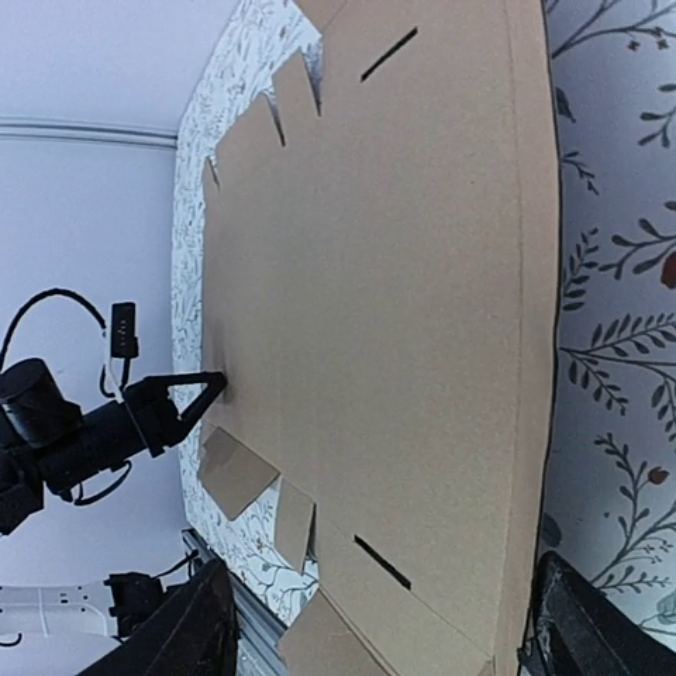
(1) What vertical correction in the tool frame aligns the tool tip with the cardboard located at (380, 247), in cm? Positive means down.
Solution: -3.1
(2) In gripper-forward terms, how far away is the cardboard located at (380, 247) from the tips, in cm?
Solution: 15.8
